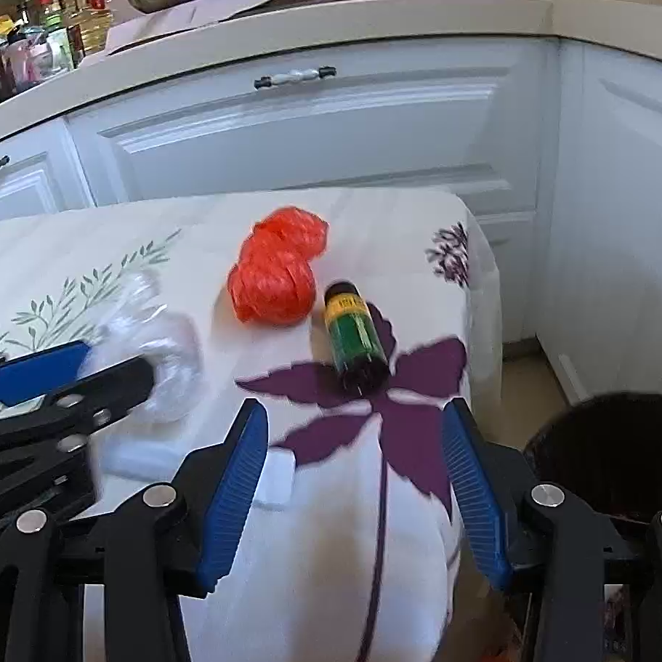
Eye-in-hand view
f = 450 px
The black trash bin @ (634, 454) and the orange bag @ (271, 280) sit about 41.5 centimetres from each other.
A gripper closing on the bottle @ (360, 359) needs an opening of about 2.2 centimetres.
From the image, the width of the orange bag @ (271, 280) is estimated at 4.0 centimetres.
